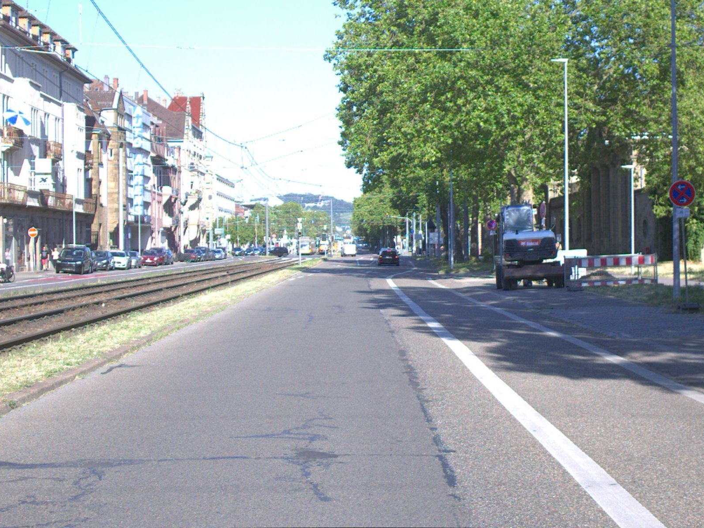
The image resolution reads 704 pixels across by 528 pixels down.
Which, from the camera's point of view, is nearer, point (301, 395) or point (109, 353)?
point (301, 395)

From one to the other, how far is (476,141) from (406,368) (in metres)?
50.2

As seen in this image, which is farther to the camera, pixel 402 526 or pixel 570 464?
pixel 570 464

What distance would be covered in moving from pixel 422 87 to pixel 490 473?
51.8m

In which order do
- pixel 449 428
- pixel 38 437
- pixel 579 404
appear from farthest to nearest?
pixel 579 404 → pixel 449 428 → pixel 38 437

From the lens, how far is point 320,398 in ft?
49.3

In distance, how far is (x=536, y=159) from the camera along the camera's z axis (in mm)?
61993

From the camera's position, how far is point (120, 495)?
29.9 feet

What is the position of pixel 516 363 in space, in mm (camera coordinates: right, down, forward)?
(2175, 1301, 19896)

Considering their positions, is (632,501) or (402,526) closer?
(402,526)

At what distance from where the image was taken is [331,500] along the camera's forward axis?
9008 millimetres

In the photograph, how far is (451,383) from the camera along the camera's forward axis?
54.9ft

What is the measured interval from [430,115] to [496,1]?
591 cm

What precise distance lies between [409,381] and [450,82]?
46068 millimetres

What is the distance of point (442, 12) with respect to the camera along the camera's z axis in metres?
62.9

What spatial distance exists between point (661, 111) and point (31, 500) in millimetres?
56497

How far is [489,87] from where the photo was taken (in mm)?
61949

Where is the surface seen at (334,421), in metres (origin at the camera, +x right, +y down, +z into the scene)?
(-0.15, 1.35, 13.00)

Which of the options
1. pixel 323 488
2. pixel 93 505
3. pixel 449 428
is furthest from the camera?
pixel 449 428

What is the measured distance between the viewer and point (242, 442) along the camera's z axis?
38.1 ft

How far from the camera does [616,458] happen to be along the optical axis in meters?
11.0

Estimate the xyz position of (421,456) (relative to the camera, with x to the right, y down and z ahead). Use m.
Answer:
(0.50, 1.39, 10.97)

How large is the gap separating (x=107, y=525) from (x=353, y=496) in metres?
1.67
